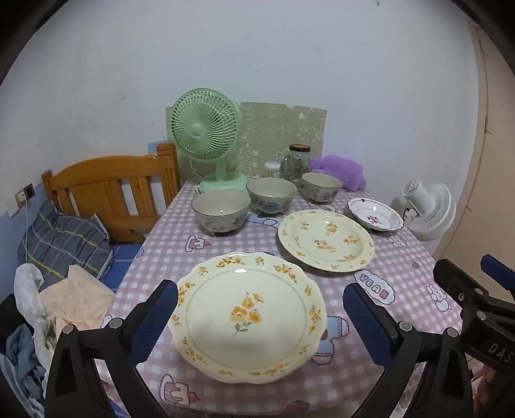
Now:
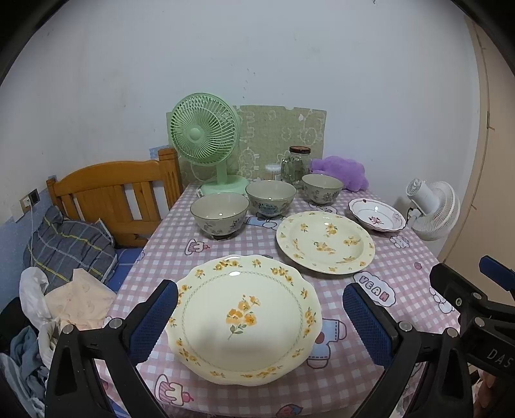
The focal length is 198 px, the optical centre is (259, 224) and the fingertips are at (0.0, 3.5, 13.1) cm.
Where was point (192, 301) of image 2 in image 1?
[196, 299]
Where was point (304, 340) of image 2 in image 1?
[309, 337]
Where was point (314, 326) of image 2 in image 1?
[319, 323]
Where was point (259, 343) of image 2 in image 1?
[264, 340]
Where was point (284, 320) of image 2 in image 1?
[288, 317]
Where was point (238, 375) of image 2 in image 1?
[246, 373]
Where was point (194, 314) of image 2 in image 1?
[198, 312]
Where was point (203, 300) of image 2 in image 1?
[207, 298]
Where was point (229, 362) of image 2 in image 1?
[235, 360]
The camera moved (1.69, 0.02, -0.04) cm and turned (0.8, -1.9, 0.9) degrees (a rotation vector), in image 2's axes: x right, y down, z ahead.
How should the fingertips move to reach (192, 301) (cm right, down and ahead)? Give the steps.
In image 1: (196, 299)
Lens distortion: small
Without the rotation = (196, 299) rotated by (-0.8, 1.9, -0.9) degrees = (204, 302)
Disparity in x = 204 - 192 = 12 px
Pixels from centre = 204 - 259 = -55 px
Depth = (focal length · move right - pixels from centre · move ahead) / disparity = (198 · 1.69 - (-55) · (-0.04)) / 12 = (334.62 - 2.2) / 12 = 332.42 / 12 = 27.7 cm
Right of the camera ≈ -10.3 cm
Down from the camera ≈ 11.8 cm
Offset = (right, down, depth) - fingertips = (-10.3, 11.8, 27.7) - (0.0, 3.5, 13.1) = (-10.3, 8.3, 14.6) cm
Between the fingers? no
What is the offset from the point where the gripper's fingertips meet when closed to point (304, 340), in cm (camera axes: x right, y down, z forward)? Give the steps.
In image 1: (309, 337)
Lens distortion: too large to triangulate
Estimated depth ≈ 20.9 cm
Right of the camera ≈ 5.5 cm
Down from the camera ≈ 14.2 cm
Offset = (right, down, depth) - fingertips = (5.5, 14.2, 20.9) - (0.0, 3.5, 13.1) = (5.5, 10.7, 7.8) cm
Between the fingers? no
